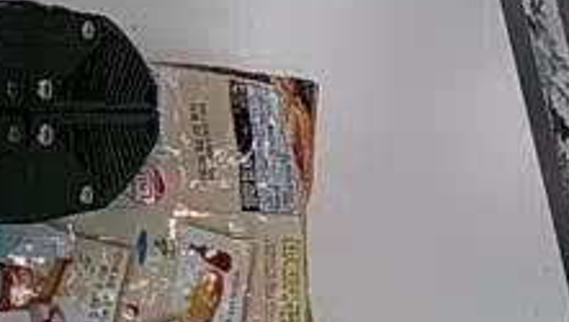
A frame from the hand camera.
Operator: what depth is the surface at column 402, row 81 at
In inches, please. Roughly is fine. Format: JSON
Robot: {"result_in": 16}
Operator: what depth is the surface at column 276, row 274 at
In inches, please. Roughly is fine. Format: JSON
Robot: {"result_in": 9}
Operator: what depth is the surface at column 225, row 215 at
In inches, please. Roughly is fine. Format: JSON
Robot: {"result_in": 8}
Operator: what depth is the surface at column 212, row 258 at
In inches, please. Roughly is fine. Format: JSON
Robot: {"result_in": 8}
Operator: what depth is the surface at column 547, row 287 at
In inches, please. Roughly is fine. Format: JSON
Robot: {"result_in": 18}
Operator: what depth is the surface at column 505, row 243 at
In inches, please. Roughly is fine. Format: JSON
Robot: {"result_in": 17}
